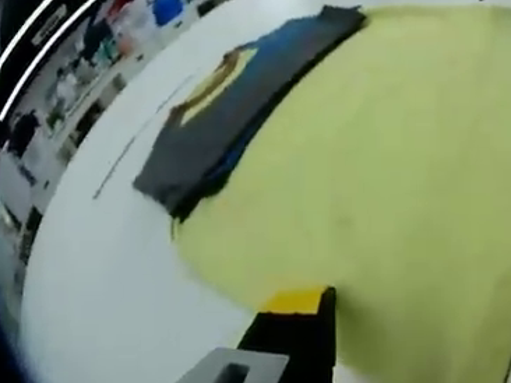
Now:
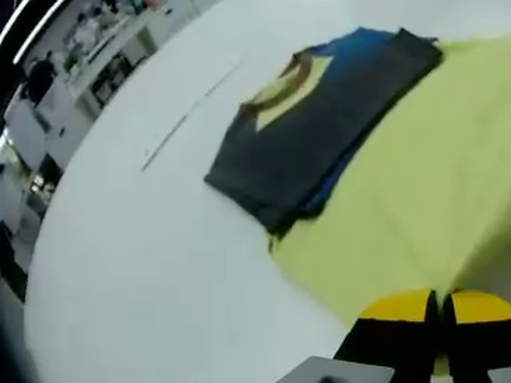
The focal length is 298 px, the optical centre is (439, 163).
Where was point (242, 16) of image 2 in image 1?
[199, 38]
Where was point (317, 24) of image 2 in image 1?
[267, 26]
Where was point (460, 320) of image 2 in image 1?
on the gripper
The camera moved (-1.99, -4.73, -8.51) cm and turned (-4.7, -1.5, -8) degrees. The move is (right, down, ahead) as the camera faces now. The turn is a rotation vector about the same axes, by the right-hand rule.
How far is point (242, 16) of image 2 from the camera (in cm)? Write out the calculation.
Same point in image 1: (199, 38)
Lens distortion: too large to triangulate
Depth by eye ≈ 57.6 cm
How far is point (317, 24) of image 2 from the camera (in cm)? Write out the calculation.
Same point in image 1: (267, 26)
Lens distortion: too large to triangulate
Depth by eye ≈ 47.7 cm
